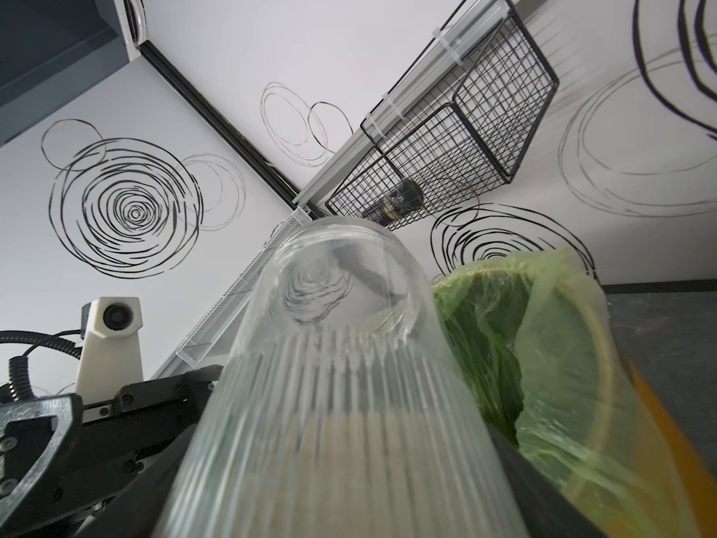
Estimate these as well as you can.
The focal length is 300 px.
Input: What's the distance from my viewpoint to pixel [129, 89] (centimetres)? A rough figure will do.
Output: 72 cm
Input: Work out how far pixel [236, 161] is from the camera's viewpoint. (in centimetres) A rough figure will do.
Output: 84 cm
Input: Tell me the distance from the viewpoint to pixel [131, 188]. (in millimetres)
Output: 704 mm
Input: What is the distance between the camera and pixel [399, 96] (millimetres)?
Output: 440 mm
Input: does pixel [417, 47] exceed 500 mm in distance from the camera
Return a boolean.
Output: False
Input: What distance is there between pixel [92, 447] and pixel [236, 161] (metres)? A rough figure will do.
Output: 0.77 m
